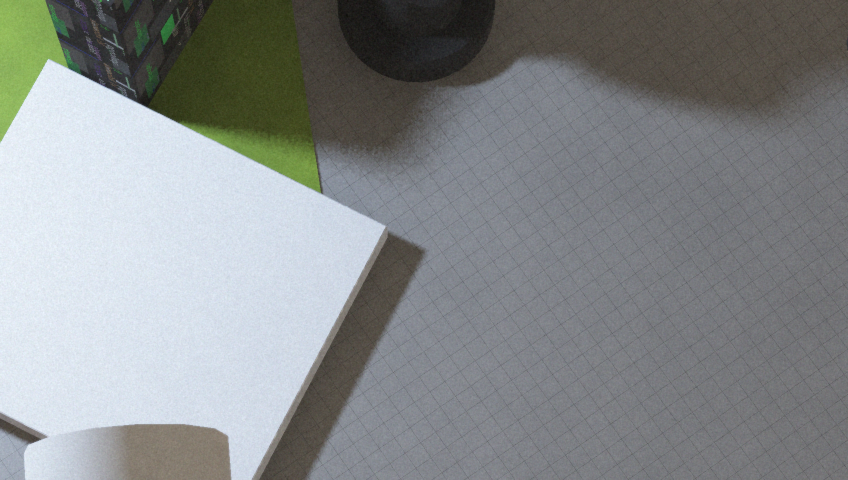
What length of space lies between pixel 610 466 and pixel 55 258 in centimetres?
38.7

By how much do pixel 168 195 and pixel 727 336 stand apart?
0.38 meters

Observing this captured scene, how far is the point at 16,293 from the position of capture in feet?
6.19

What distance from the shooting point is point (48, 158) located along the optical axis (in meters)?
1.91

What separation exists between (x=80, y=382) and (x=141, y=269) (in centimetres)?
8.4

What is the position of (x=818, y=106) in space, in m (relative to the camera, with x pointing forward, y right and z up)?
(1.960, 0.266, 0.090)

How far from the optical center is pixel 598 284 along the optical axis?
1.93 meters

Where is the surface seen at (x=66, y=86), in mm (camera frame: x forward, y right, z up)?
(1923, -237, 102)

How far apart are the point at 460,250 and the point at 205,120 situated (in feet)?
0.63

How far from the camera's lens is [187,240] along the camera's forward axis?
1.90m

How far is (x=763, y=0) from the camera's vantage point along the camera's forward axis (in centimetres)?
197.9

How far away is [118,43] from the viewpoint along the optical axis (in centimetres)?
180.8

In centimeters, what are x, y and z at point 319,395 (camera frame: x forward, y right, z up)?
(190.6, -6.9, -10.2)

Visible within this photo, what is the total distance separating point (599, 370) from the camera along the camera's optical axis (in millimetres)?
1912

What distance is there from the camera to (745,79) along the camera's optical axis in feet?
6.45

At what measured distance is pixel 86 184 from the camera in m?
1.91

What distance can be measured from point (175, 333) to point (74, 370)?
0.227 feet

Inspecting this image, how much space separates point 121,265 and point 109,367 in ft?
0.22
